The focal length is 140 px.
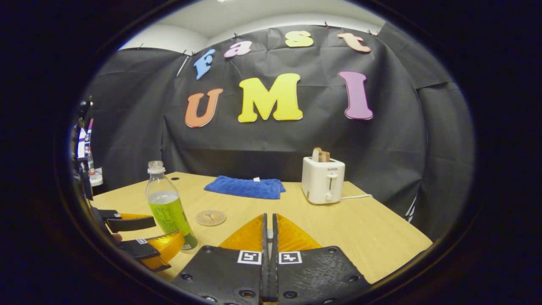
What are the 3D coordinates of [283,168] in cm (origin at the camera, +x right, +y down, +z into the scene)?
(5.5, 6.9, 67.6)

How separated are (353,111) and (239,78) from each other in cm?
69.6

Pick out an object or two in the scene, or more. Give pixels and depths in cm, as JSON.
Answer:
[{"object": "blue towel", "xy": [244, 187], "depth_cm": 55.8}, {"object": "bottle", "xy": [169, 207], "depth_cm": 13.8}, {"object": "round coaster", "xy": [211, 218], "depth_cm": 31.6}, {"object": "white toaster", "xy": [323, 180], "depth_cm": 40.9}]

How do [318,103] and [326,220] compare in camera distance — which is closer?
[326,220]

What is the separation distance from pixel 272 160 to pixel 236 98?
0.466m

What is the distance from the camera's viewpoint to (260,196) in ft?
1.647

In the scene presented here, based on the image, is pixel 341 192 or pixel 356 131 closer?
pixel 341 192

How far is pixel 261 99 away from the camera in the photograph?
2.212ft

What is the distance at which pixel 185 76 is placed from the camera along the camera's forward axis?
834mm

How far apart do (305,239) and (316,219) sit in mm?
292

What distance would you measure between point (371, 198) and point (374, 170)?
22.3 cm

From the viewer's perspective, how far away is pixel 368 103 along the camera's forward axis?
1.608 feet

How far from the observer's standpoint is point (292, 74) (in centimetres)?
61.5

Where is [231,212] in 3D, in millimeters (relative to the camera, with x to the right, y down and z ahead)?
(-127, 197, 371)

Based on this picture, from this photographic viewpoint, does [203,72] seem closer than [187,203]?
No

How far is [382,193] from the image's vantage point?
0.518 meters

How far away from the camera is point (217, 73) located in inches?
29.66

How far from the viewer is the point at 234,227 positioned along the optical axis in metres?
0.294
